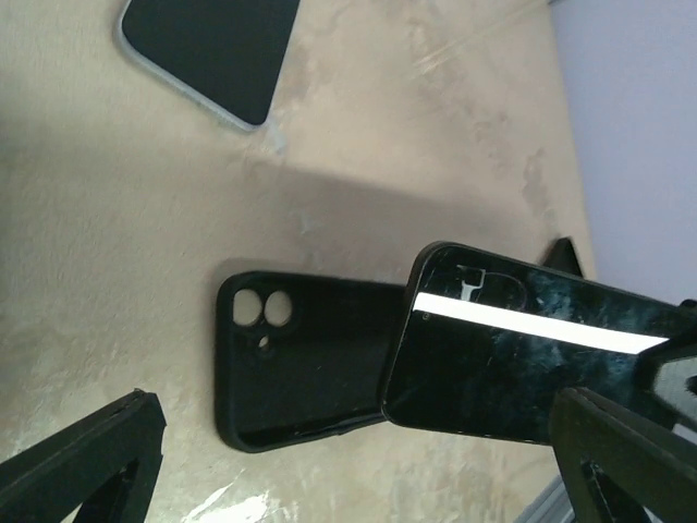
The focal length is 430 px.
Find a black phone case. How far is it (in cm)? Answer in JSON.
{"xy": [303, 387], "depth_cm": 20.3}
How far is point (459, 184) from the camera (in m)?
0.355
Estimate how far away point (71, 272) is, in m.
0.143
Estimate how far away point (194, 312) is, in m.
0.173
